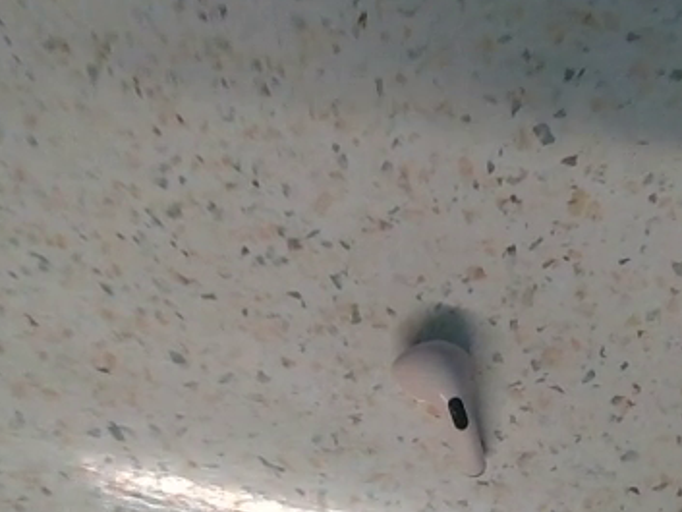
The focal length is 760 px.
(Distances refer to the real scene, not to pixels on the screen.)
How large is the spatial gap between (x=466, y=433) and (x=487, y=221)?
4.7cm

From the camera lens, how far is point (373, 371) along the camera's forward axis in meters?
0.172

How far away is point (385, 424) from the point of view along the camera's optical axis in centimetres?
17.4

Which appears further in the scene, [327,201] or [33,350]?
[33,350]

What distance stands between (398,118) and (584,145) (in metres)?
0.039

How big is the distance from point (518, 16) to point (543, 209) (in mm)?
40

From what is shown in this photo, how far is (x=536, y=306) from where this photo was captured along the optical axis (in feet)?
0.533

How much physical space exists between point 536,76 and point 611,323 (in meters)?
0.054

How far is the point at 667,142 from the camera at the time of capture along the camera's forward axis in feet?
0.497

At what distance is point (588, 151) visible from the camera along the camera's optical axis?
0.155 meters

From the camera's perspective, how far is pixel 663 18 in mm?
148

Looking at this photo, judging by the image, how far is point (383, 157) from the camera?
0.164 m

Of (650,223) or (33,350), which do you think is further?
(33,350)

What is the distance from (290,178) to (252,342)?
0.129 feet

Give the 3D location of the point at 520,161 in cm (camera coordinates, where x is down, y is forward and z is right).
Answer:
(-2.0, 15.8, 3.8)

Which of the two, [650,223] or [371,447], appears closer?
[650,223]

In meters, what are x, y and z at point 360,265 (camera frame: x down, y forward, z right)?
(0.002, 0.169, 0.004)

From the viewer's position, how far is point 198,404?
182 millimetres

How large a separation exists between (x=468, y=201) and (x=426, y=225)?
0.010 metres

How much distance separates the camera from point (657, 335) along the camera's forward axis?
6.23 inches

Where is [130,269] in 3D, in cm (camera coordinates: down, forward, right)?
(0.3, 18.0, -5.0)
